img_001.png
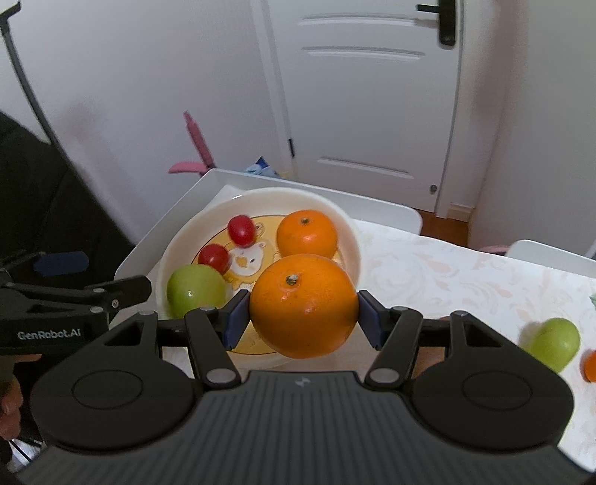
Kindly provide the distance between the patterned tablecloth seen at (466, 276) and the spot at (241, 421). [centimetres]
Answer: 26 centimetres
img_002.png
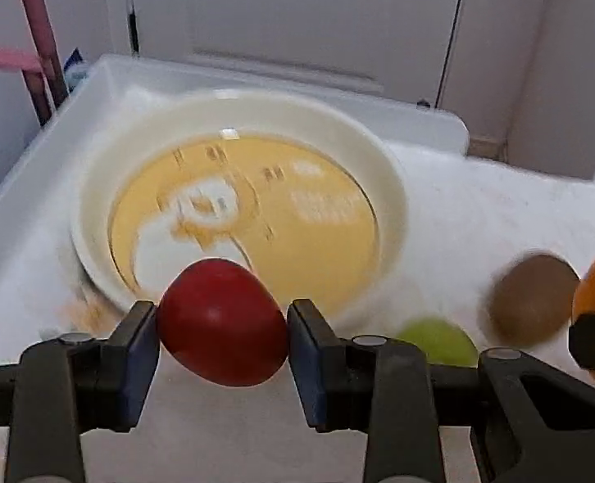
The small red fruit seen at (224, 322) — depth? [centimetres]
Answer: 14 centimetres
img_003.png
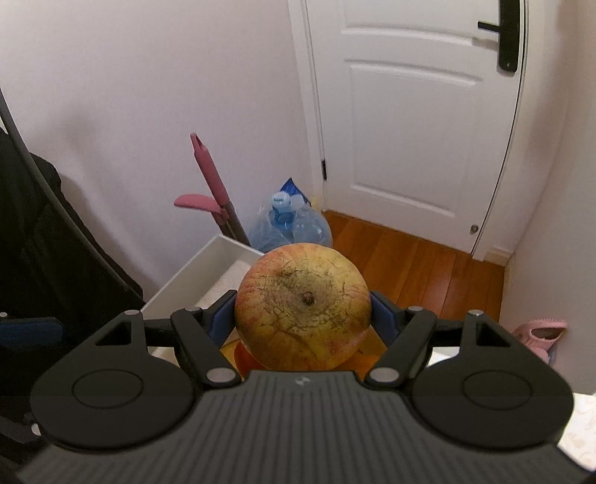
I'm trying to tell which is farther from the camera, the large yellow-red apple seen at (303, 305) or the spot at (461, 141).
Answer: the spot at (461, 141)
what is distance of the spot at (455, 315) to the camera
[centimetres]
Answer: 94 centimetres
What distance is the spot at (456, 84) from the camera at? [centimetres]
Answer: 70 centimetres
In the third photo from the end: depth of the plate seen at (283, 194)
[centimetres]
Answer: 31 centimetres
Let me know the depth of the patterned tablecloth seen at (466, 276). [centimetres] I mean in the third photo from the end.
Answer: 24 centimetres
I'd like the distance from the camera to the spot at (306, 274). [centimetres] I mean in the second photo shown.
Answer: 35 centimetres
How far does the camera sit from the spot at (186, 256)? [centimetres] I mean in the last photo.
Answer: 81 centimetres
